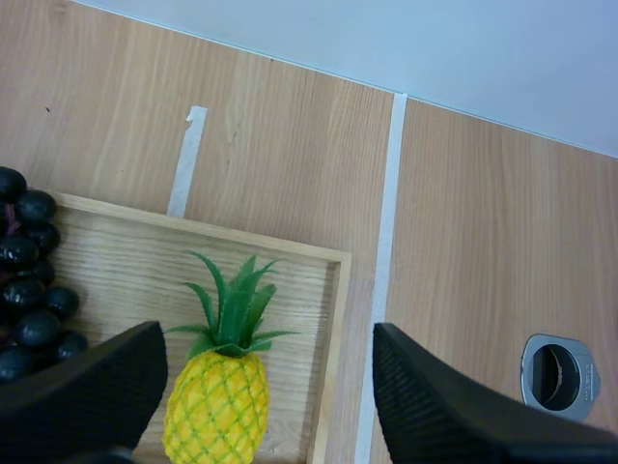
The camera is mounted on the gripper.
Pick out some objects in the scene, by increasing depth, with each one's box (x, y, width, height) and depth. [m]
1. yellow toy pineapple: [163, 251, 130, 213]; 0.198 m
2. black grape bunch: [0, 166, 88, 219]; 0.206 m
3. wooden tray: [54, 193, 297, 271]; 0.252 m

